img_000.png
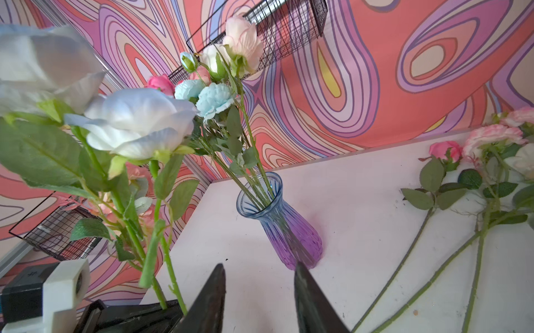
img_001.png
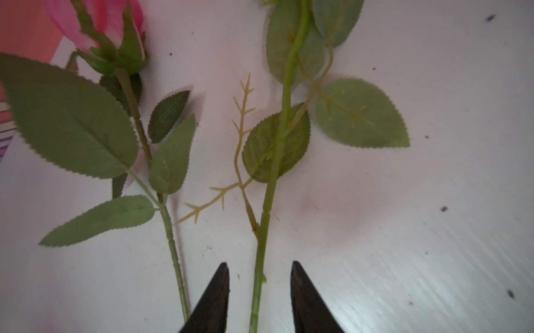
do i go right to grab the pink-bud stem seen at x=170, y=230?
Nope
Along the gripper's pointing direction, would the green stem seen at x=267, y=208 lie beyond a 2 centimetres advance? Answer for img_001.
Yep
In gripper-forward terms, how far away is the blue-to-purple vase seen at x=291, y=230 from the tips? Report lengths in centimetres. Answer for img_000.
Roughly 21.7 centimetres
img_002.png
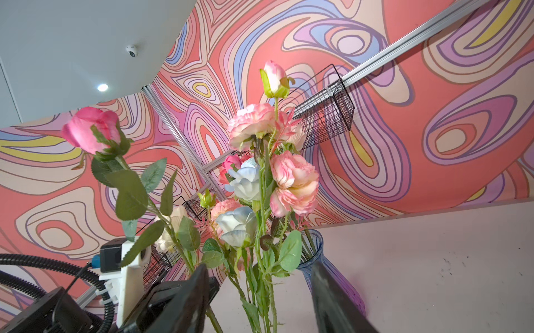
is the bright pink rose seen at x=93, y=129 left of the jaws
Yep
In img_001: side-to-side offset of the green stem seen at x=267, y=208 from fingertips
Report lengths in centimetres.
0.9 centimetres right
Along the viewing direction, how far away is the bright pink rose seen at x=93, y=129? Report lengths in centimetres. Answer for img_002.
Roughly 20.2 centimetres
